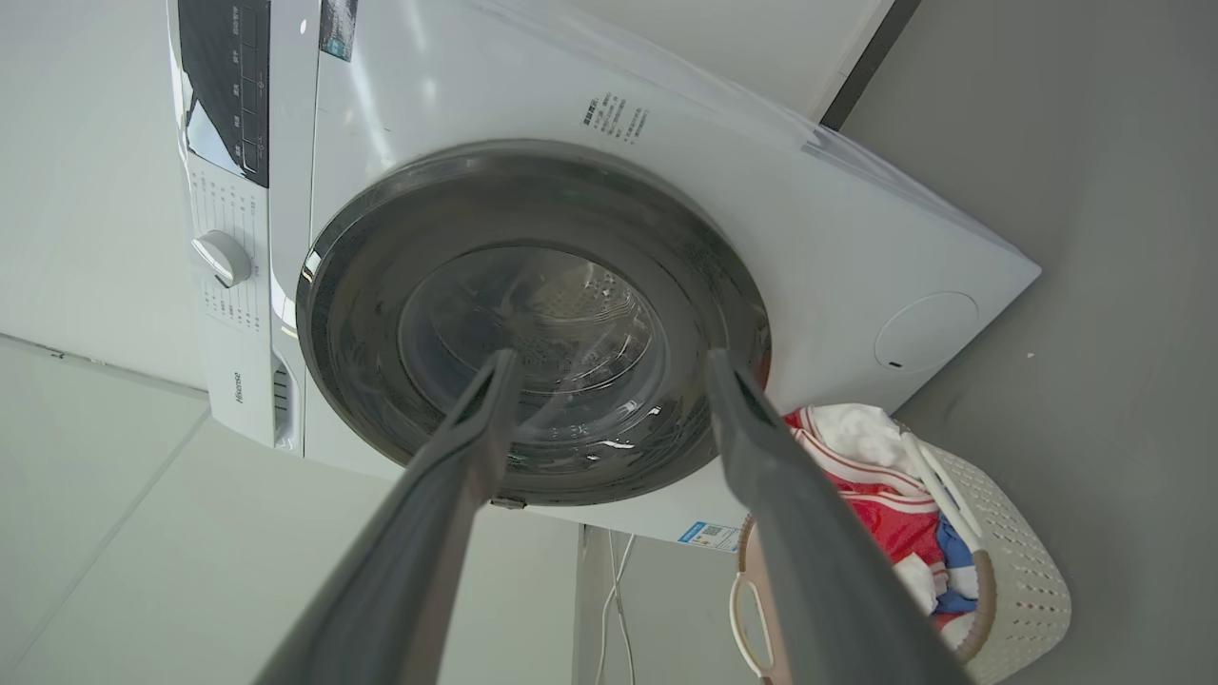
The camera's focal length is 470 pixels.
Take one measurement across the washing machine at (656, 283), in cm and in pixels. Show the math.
True size ≈ 81.7 cm
Edges: (184, 174), (953, 353)
Apparent size = √((953 - 184)² + (353 - 174)²) = 790 px
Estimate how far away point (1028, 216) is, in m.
0.533
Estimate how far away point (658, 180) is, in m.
0.388
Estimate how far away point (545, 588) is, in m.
1.370
